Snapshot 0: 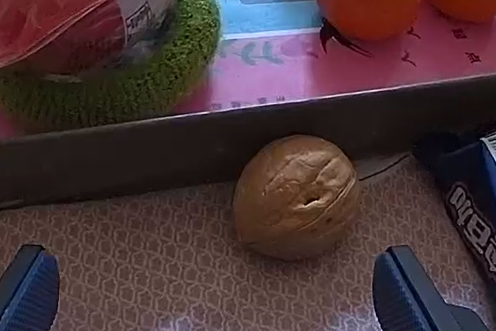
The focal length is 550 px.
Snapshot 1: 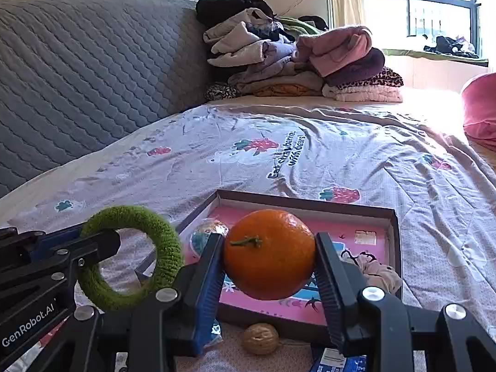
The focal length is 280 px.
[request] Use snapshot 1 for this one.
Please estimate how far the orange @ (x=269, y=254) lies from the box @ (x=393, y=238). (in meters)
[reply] roughly 0.316 m
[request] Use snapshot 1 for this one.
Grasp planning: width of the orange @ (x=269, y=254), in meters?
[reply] roughly 0.036 m
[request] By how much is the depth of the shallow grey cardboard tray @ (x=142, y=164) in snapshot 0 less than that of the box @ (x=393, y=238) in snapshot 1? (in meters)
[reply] 0.214 m
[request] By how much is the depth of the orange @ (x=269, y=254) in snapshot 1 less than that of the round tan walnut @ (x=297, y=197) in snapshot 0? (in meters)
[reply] 0.032 m
